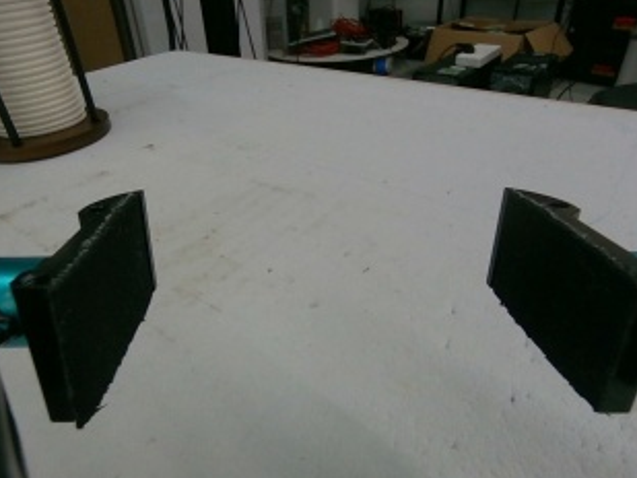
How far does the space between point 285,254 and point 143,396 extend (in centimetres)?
9.3

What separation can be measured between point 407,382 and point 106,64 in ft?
6.361

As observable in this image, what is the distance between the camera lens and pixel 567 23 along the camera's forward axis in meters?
2.195

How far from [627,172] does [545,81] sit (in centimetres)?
155.6

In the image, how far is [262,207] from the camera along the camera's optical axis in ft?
0.844

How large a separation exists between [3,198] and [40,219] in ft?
0.162

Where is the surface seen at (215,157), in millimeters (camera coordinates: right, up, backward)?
(-74, 58, -317)

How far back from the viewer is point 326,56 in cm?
274.1

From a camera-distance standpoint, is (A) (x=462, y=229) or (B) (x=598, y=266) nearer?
(B) (x=598, y=266)

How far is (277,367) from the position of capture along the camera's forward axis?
161 mm

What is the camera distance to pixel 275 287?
198 mm

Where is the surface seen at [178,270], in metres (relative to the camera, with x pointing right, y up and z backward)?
(-0.067, -0.015, -0.210)

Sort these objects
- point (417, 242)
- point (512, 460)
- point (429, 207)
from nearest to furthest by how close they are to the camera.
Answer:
point (512, 460) < point (417, 242) < point (429, 207)

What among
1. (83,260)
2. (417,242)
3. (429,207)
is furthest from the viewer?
(429,207)

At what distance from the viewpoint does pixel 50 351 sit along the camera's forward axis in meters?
0.065

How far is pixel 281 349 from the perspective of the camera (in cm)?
16.9

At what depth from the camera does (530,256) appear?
97 mm

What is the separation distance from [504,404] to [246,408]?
0.274 feet

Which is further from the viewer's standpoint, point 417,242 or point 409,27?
point 409,27

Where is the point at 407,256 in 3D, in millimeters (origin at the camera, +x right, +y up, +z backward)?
(41, -8, -214)

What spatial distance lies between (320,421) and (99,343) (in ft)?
0.287

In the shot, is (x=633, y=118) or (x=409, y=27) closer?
(x=633, y=118)

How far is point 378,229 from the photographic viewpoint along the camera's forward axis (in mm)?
233
